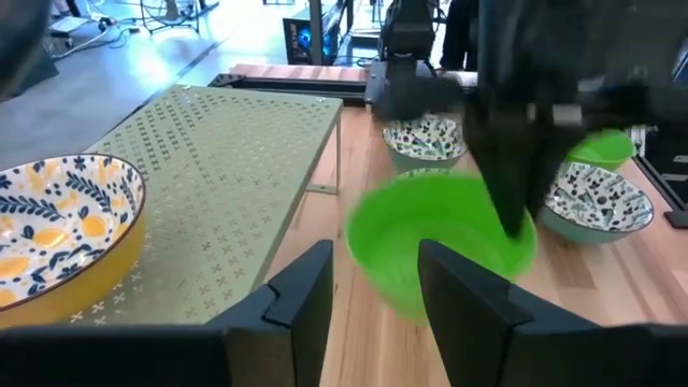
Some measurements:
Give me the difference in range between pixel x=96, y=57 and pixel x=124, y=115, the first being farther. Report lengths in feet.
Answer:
3 feet
